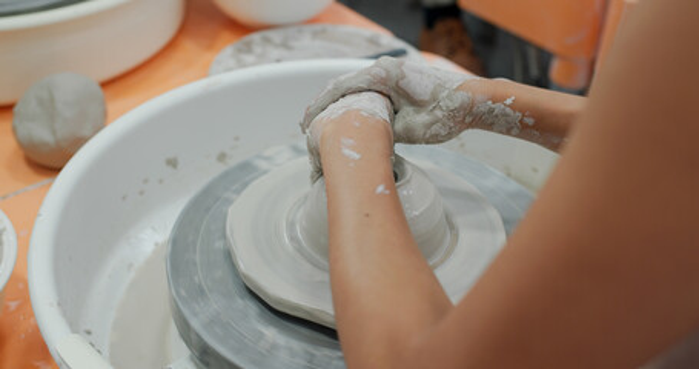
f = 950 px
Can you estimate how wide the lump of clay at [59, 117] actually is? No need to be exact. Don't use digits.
four inches
